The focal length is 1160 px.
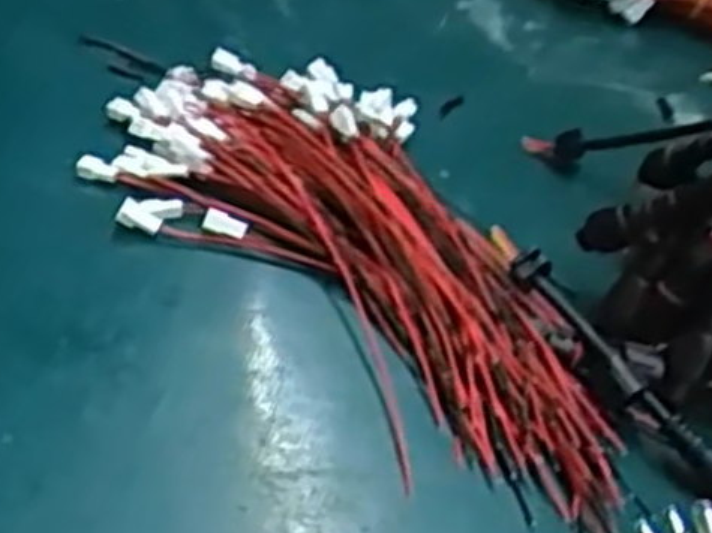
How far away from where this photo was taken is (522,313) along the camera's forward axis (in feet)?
1.095

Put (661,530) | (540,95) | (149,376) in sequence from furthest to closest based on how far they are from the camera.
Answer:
(540,95)
(149,376)
(661,530)

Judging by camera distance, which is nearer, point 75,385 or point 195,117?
point 75,385

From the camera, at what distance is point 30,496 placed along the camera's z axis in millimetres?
274

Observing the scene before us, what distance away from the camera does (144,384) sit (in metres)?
0.309

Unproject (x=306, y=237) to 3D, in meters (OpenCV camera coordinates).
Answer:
(-0.015, -0.009, 0.358)

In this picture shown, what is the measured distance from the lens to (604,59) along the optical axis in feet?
1.695

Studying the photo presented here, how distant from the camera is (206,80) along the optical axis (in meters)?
0.410

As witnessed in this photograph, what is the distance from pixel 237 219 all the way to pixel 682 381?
0.140 meters

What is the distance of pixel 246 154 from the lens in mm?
377

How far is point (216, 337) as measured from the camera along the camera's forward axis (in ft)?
1.071

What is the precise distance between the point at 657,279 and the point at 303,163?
0.376 ft

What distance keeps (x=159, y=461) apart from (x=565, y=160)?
198 millimetres

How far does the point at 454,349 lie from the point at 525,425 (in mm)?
30

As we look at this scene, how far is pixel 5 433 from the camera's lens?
0.940ft

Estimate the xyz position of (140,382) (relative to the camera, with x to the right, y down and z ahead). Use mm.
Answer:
(-58, 31, 309)

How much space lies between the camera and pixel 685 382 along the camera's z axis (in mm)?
318

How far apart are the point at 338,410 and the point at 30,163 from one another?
143 mm

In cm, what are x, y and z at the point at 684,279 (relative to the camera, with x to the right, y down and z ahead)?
(9.1, 0.3, 32.8)

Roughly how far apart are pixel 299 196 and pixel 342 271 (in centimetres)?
3.2

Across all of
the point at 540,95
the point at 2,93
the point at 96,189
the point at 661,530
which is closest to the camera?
the point at 661,530

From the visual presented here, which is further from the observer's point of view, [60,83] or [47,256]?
[60,83]

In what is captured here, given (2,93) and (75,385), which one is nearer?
(75,385)
